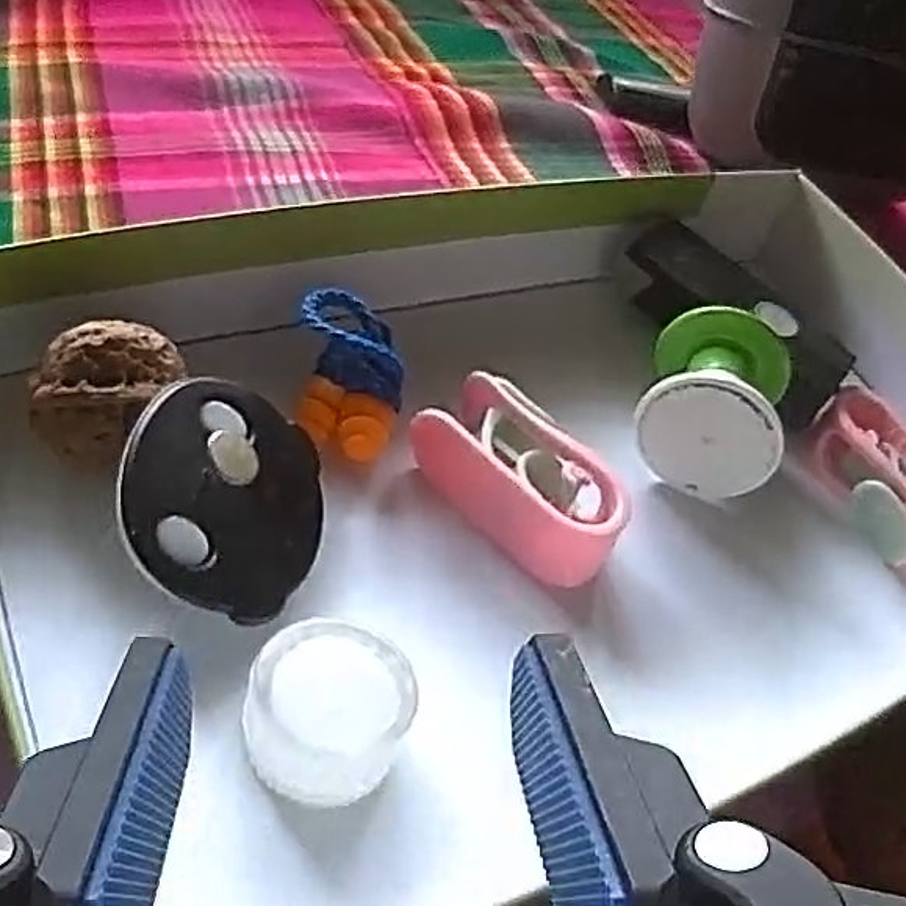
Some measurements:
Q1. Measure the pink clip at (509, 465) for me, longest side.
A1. 4.3cm.

